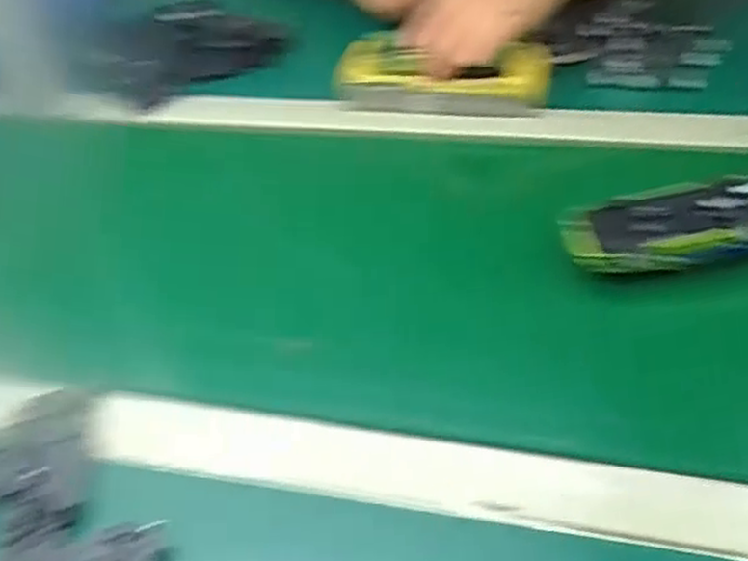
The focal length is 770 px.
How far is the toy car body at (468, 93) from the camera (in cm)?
67.6
